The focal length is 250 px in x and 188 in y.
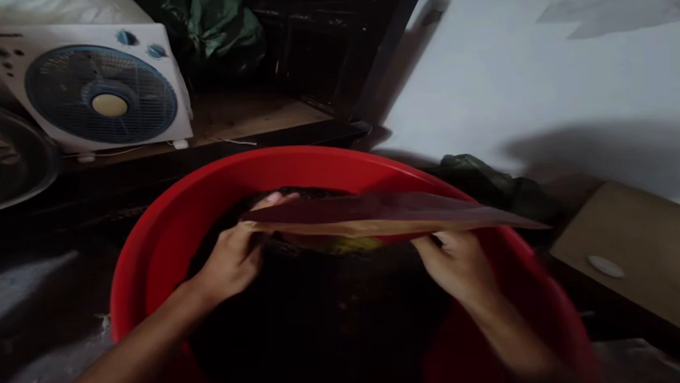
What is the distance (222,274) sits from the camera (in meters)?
0.232

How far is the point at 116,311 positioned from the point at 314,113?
3.098 ft

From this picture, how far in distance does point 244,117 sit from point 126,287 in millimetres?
805

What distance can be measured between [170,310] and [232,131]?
69.1cm

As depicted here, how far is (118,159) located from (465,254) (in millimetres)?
759

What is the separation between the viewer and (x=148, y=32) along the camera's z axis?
390 millimetres

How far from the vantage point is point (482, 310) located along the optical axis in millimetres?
299

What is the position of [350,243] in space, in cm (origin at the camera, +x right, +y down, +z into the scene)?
(0.9, 7.2, 28.4)

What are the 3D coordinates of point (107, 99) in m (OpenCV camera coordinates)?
(-0.484, -0.260, 0.408)

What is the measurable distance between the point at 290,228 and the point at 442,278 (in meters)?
0.211

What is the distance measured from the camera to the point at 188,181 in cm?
41.4

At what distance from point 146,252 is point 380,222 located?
34.9 cm

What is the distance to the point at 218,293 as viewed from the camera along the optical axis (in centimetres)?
23.5

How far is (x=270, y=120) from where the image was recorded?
0.878 meters

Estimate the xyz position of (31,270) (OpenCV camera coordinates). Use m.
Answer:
(-1.169, 0.423, 0.721)

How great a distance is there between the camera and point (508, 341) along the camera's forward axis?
297 mm

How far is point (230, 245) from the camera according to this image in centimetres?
23.1

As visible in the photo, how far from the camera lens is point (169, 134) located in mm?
584
